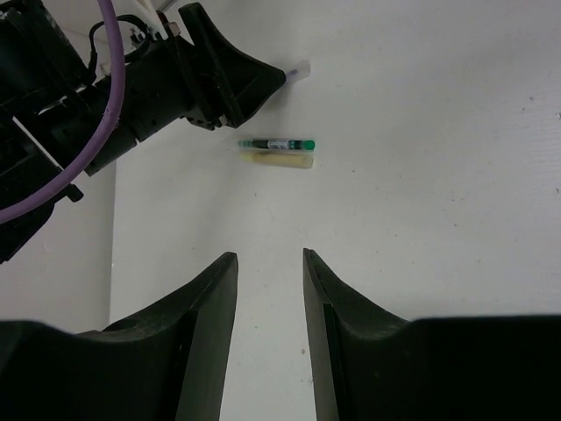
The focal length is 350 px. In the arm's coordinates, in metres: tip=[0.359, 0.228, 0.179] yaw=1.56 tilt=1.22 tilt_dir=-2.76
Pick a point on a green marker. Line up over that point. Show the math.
Green marker: at (307, 145)
Spot straight below the gripper: (426, 262)
Gap right in the image ≈ -0.100 m
Gap up in the image ≈ 0.115 m
Image right, in the arm's axes = (cos(yaw), sin(yaw)) = (cos(1.56), sin(1.56)) = (0.011, 1.000)
Image up, in the arm's axes = (-sin(yaw), cos(yaw)) = (-1.000, 0.011)
Move = gap right × image right + gap up × image up = -0.100 × (0.011, 1.000) + 0.115 × (-1.000, 0.011) = (-0.116, -0.099) m
Goal = tip + move = (0.359, 0.228) + (-0.116, -0.099) = (0.243, 0.129) m
Distance to move = √((-0.116)² + (-0.099)²) = 0.153 m
Lined up before moving (within 0.02 m)? 0.153 ≥ 0.02, so no
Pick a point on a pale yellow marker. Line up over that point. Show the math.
Pale yellow marker: at (279, 160)
Spot straight below the gripper: (426, 262)
Gap right in the image ≈ -0.141 m
Gap up in the image ≈ 0.110 m
Image right, in the arm's axes = (cos(yaw), sin(yaw)) = (cos(1.56), sin(1.56)) = (0.011, 1.000)
Image up, in the arm's axes = (-sin(yaw), cos(yaw)) = (-1.000, 0.011)
Move = gap right × image right + gap up × image up = -0.141 × (0.011, 1.000) + 0.110 × (-1.000, 0.011) = (-0.112, -0.140) m
Goal = tip + move = (0.359, 0.228) + (-0.112, -0.140) = (0.247, 0.088) m
Distance to move = √((-0.112)² + (-0.140)²) = 0.179 m
Lined up before moving (within 0.02 m)? 0.179 ≥ 0.02, so no
